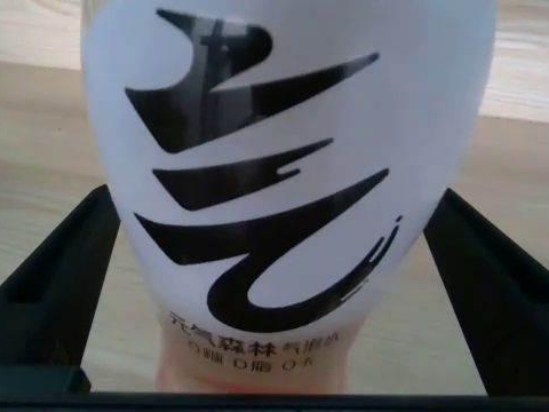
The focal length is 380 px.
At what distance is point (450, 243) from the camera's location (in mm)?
106

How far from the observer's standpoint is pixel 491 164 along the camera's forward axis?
340 millimetres

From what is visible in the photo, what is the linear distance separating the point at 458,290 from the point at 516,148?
1.064ft

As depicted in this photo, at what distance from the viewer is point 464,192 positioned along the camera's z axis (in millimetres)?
305

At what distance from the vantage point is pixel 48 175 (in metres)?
0.285

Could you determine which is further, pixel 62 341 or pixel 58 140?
pixel 58 140

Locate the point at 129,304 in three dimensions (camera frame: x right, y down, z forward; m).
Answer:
(-0.078, 0.054, 0.198)

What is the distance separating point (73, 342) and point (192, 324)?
0.100 ft

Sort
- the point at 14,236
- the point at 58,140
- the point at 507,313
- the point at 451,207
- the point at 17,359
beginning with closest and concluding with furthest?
the point at 17,359 → the point at 507,313 → the point at 451,207 → the point at 14,236 → the point at 58,140

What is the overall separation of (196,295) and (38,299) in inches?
1.43

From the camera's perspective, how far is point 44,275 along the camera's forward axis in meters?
0.078

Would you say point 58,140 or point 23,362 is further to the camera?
point 58,140

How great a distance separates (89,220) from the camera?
95 millimetres

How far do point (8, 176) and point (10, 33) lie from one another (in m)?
0.292

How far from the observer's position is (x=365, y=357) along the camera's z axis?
7.45 inches

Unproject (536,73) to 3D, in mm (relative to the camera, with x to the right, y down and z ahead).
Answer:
(249, -126, 378)

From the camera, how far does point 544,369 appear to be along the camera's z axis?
0.240ft
